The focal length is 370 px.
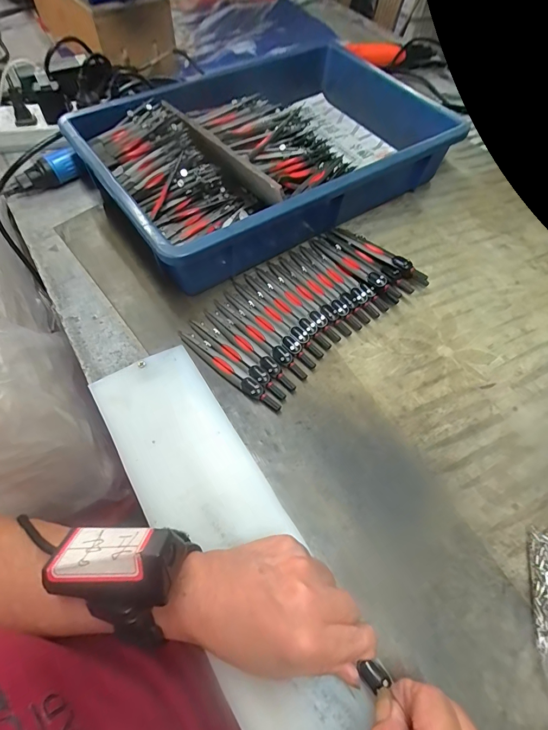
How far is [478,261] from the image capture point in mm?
457

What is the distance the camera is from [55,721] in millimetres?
169

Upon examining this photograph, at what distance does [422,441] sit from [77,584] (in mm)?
280

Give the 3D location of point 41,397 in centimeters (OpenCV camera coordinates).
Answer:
(-18.2, 2.6, 29.2)

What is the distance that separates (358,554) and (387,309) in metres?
0.246

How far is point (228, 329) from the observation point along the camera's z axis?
1.254 ft

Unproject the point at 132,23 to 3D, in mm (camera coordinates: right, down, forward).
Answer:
(-217, -524, 572)

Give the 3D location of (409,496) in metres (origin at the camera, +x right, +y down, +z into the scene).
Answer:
(0.113, 0.110, 0.311)

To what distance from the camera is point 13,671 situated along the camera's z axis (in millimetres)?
177

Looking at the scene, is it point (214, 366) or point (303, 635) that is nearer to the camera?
point (303, 635)

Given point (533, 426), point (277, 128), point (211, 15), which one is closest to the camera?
point (533, 426)

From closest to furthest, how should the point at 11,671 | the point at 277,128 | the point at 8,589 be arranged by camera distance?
the point at 11,671
the point at 8,589
the point at 277,128

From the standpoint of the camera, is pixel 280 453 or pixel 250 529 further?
pixel 280 453

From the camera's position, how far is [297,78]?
58.7cm

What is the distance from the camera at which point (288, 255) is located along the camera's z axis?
0.446 meters

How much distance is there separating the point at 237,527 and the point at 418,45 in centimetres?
86.0

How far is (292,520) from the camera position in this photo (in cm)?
29.7

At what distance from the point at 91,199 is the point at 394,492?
49.4cm

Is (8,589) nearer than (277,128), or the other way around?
(8,589)

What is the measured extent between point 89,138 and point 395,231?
397 millimetres

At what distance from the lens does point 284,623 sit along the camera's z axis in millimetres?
209

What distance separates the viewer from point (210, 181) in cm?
46.3

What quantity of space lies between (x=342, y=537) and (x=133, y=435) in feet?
0.632
